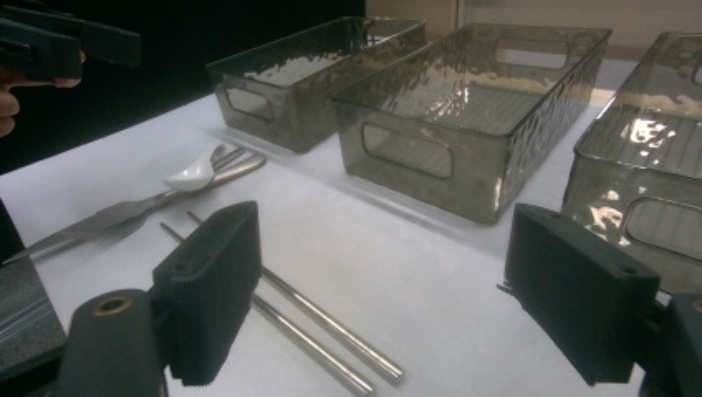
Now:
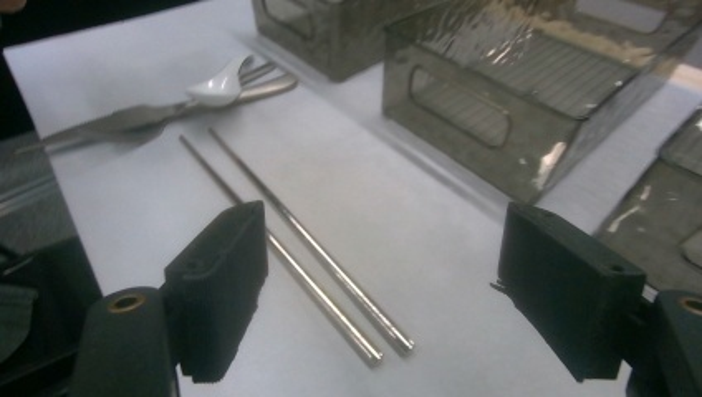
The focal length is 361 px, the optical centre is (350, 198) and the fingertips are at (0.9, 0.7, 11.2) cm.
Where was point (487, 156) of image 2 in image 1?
[444, 189]
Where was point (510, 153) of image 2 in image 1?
[460, 180]
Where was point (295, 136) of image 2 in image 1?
[268, 204]
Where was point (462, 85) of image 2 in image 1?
[406, 131]
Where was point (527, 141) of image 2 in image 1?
[470, 166]
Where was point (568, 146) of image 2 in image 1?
[506, 162]
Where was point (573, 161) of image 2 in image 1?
[519, 178]
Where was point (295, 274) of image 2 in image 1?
[281, 326]
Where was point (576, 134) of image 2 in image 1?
[510, 151]
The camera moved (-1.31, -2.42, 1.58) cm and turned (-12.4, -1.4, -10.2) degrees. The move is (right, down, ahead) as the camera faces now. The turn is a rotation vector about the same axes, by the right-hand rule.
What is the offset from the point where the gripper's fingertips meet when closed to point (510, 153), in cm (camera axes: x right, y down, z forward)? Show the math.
In image 1: (460, 180)
Lens distortion: small
With the camera's turn undone = (460, 180) rotated by (12.4, 1.4, 10.2) degrees = (482, 121)
Disparity in y = 121 - 153 = -32 px
Pixels from centre = 121 - 198 = -77 px
Depth = (focal length · move down - pixels from centre · move ahead) / disparity = (361 · (-2.42) - (-77) · 1.58) / (-32) = (-873.62 - (-121.66)) / (-32) = -751.96 / (-32) = 23.5 cm
Right of the camera = (x - centre x) · depth / focal length = (510 - 350) · 23.5 / 361 = 10.4 cm
Down from the camera = (y - centre y) · depth / focal length = (153 - 198) · 23.5 / 361 = -2.9 cm
From the fingertips = (right, down, depth) - fingertips = (10.4, -2.9, 23.5) - (0.9, 0.7, 11.2) = (9.5, -3.6, 12.3) cm
Between the fingers? no
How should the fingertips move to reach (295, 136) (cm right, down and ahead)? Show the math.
In image 1: (268, 204)
Lens distortion: small
With the camera's turn undone = (268, 204) rotated by (12.4, 1.4, 10.2) degrees = (283, 111)
Disparity in y = 111 - 136 = -25 px
Pixels from centre = 111 - 198 = -87 px
Depth = (focal length · move down - pixels from centre · move ahead) / disparity = (361 · (-2.42) - (-87) · 1.58) / (-25) = (-873.62 - (-137.46)) / (-25) = -736.16 / (-25) = 29.4 cm
Right of the camera = (x - centre x) · depth / focal length = (295 - 350) · 29.4 / 361 = -4.5 cm
Down from the camera = (y - centre y) · depth / focal length = (136 - 198) · 29.4 / 361 = -5.0 cm
From the fingertips = (right, down, depth) - fingertips = (-4.5, -5.0, 29.4) - (0.9, 0.7, 11.2) = (-5.4, -5.7, 18.2) cm
Between the fingers? no
